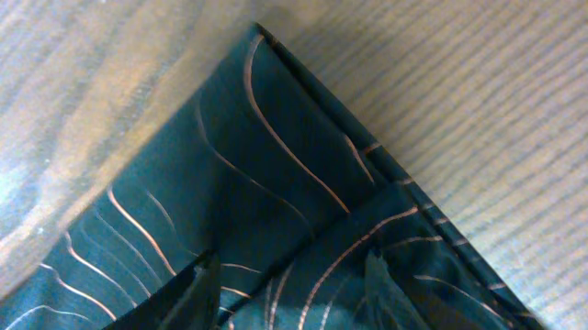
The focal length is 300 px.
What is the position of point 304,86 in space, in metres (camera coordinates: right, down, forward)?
(0.004, -0.026, 0.101)

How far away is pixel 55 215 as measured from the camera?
12.6 centimetres

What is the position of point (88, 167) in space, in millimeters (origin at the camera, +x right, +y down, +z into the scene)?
(-83, 1, 121)

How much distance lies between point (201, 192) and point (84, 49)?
7.7 cm

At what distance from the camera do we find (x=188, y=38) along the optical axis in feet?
0.36

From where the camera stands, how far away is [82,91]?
119 mm

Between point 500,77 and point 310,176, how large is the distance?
0.07m

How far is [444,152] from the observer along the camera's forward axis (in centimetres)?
9.6

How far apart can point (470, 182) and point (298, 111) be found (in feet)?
0.20

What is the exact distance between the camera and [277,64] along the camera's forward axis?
0.327 ft

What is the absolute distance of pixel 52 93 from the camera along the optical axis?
0.12 m

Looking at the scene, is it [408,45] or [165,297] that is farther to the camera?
[408,45]

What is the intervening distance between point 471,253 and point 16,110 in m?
0.18

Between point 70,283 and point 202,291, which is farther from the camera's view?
point 70,283

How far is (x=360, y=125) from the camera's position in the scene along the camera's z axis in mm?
99

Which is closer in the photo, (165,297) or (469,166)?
(165,297)

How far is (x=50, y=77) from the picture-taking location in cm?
12.2

